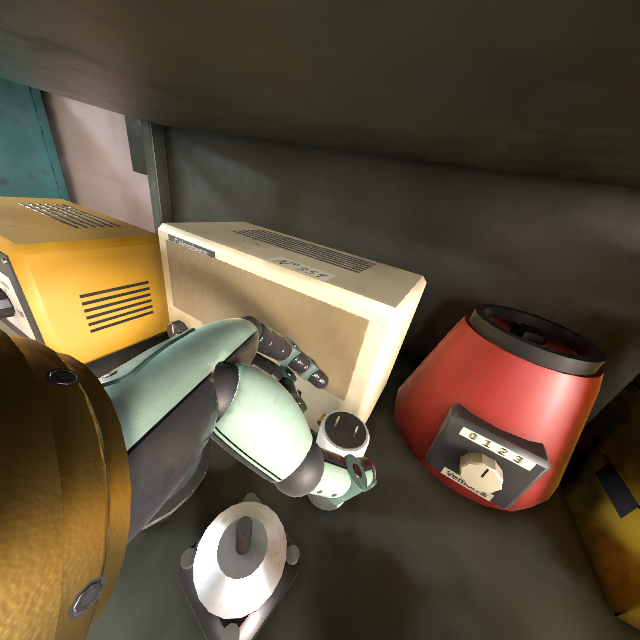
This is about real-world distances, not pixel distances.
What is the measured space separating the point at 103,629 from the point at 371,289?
250mm

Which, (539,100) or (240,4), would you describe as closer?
(240,4)

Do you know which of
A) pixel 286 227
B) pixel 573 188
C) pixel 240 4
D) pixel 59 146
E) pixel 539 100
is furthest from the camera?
pixel 59 146

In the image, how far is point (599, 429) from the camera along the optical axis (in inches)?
9.16

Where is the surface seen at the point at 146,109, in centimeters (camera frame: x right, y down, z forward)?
(-24.5, -29.7, 34.6)

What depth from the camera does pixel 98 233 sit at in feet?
0.844

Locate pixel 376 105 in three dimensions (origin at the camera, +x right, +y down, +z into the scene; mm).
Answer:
(37, -141, 161)

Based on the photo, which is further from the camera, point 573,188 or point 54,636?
point 573,188

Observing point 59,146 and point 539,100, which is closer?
point 539,100

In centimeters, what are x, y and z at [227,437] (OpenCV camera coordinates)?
(-2.7, 3.4, 7.1)

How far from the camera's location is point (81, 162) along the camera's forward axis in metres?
0.681

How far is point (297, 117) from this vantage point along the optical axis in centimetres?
22.9

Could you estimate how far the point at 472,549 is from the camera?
19.0 cm

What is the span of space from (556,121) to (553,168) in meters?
0.135

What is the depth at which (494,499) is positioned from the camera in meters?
0.206

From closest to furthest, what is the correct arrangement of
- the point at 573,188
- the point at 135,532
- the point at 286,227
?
the point at 135,532
the point at 573,188
the point at 286,227

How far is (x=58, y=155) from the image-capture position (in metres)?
0.721

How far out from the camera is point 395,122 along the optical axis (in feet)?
0.615

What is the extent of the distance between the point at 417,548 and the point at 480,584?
4.4cm

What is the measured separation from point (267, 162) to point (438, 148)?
288 millimetres

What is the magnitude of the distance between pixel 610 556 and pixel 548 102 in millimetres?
310

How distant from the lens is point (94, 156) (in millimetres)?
645

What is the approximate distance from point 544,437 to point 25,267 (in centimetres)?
43.9
